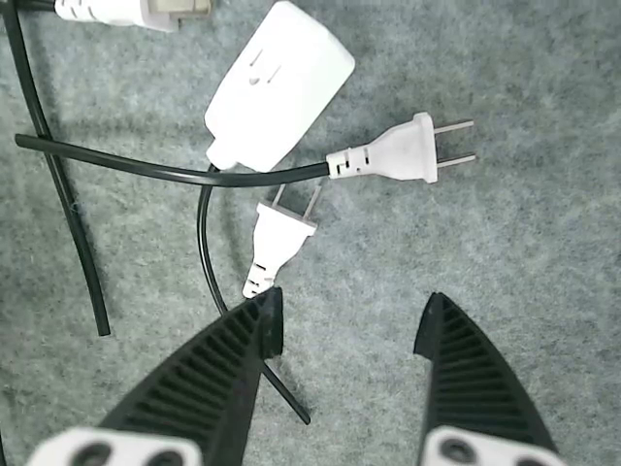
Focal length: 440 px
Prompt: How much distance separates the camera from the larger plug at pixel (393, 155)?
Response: 15.7 centimetres

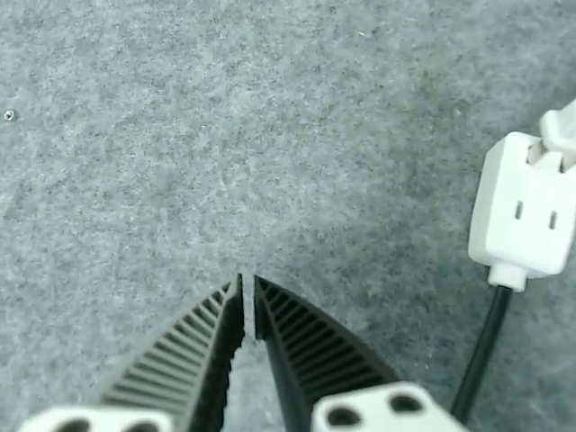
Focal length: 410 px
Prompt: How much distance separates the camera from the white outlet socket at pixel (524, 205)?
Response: 14.2 centimetres

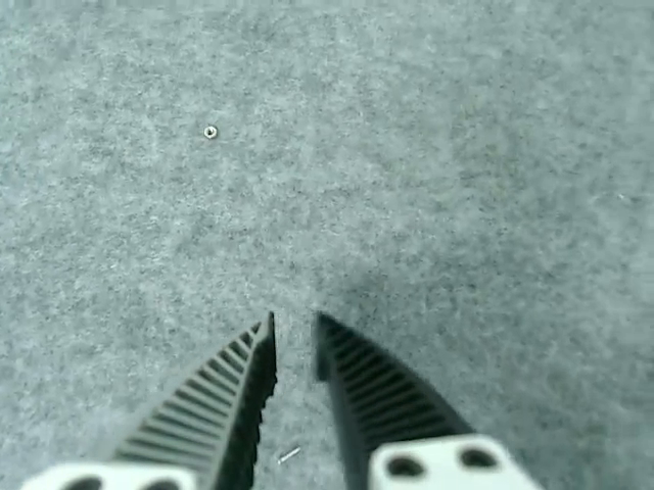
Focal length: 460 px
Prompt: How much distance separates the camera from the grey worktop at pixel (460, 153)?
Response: 19.7 centimetres

